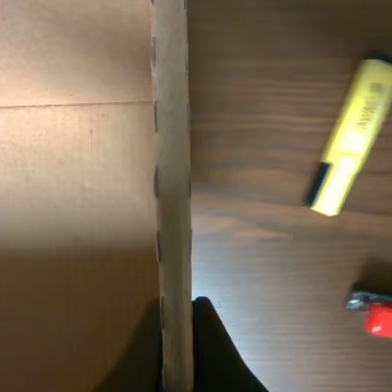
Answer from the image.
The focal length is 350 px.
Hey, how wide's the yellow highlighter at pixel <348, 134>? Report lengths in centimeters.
The yellow highlighter at pixel <348, 134>: about 2.8 centimeters.
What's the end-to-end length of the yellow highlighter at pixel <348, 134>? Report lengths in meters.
It comes to about 0.109 meters.
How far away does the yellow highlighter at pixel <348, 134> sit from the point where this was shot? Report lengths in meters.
That's 0.239 meters.
